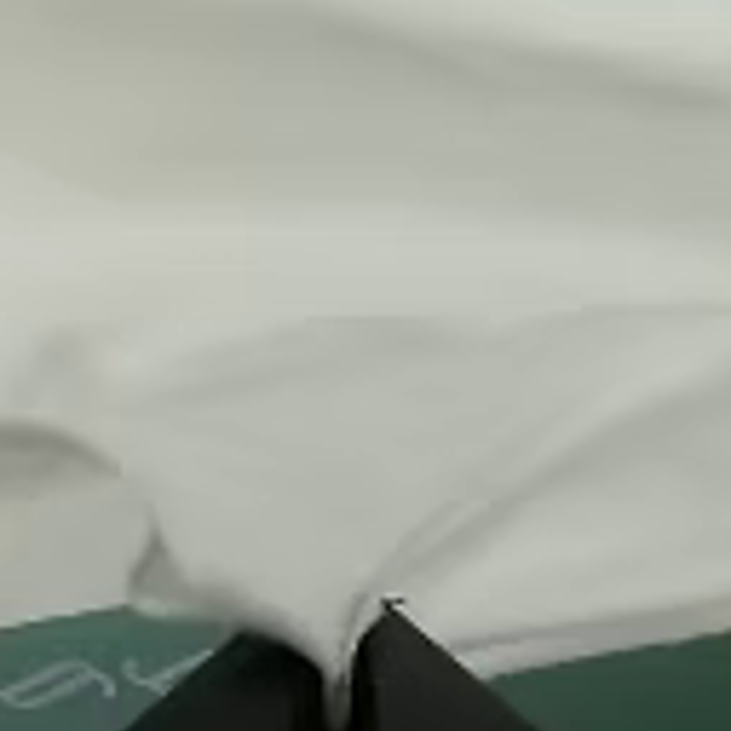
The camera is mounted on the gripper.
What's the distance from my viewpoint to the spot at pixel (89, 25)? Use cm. About 31.5 cm.
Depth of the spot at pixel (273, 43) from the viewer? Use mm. About 340 mm.
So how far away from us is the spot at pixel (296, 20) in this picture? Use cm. About 34.2 cm.
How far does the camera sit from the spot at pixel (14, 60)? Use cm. About 30.8 cm.
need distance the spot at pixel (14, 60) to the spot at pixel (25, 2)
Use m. About 0.013 m.
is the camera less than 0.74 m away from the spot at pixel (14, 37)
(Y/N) Y.
